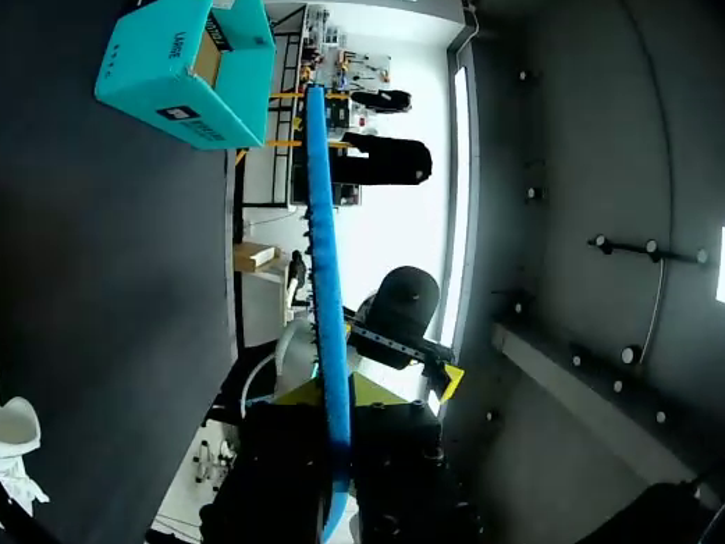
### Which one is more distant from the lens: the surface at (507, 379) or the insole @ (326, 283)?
the surface at (507, 379)

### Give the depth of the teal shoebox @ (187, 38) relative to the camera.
about 0.20 meters

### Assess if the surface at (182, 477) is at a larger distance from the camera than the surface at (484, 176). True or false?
false

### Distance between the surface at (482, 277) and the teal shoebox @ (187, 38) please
about 3.34 meters

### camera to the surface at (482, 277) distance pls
about 3.14 meters

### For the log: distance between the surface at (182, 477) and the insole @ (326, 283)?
about 2.58 meters

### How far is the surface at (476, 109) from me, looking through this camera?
about 2.70 meters

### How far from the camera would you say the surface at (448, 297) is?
about 3.26 meters

